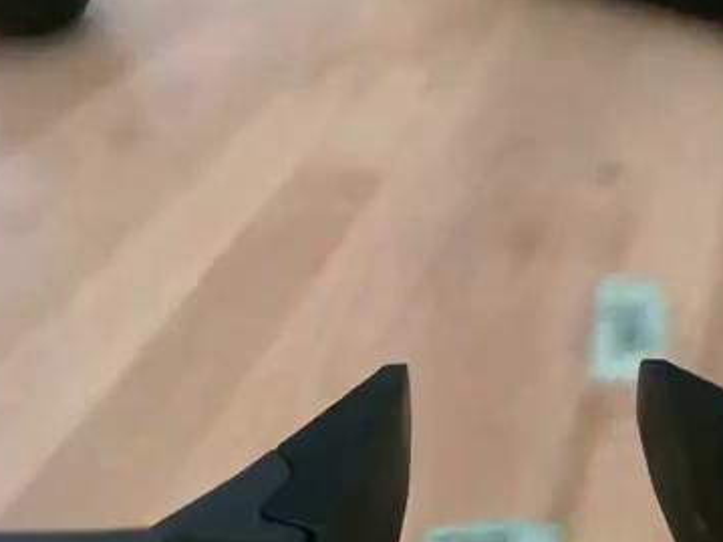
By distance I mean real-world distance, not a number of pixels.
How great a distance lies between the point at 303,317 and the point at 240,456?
0.07 meters

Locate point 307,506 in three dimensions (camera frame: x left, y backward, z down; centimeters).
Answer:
(0.5, -6.3, 2.2)

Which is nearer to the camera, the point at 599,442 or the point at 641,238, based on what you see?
the point at 599,442

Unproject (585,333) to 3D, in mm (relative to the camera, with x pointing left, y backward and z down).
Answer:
(-108, -303, 30)

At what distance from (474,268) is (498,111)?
13.6cm

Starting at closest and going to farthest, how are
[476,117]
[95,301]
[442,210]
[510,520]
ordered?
[510,520], [95,301], [442,210], [476,117]

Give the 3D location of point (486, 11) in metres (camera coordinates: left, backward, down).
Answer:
(-0.097, -0.496, -0.202)

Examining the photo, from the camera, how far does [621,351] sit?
29.5cm

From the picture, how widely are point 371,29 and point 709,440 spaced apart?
0.45 m

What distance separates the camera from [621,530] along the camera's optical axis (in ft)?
0.80

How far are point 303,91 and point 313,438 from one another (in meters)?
0.38

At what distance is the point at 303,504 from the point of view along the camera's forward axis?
64 millimetres

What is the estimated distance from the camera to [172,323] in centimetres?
31.3

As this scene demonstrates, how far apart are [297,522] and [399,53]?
0.43 meters

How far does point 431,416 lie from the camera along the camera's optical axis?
0.28m

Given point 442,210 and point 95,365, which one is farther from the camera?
point 442,210

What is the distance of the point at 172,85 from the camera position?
43.1 cm

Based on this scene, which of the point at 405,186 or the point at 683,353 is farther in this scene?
the point at 405,186

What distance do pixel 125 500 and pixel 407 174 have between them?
0.710 ft

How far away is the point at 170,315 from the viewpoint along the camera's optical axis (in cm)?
31.7

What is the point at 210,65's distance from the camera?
0.45 metres

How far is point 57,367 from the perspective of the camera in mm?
300

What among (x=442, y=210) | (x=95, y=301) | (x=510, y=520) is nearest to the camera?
(x=510, y=520)
